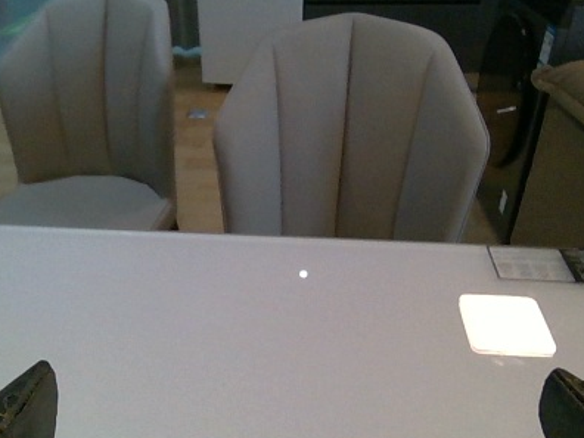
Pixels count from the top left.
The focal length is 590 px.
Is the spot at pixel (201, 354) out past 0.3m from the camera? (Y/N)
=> Y
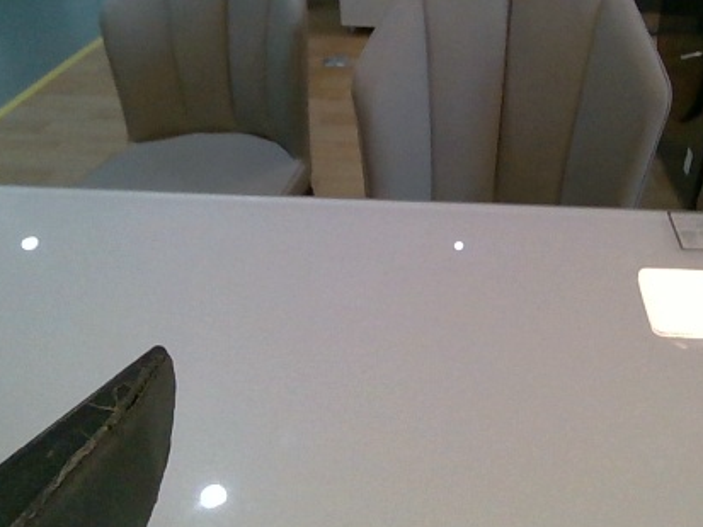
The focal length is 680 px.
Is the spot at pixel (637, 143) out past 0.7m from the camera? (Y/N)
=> Y
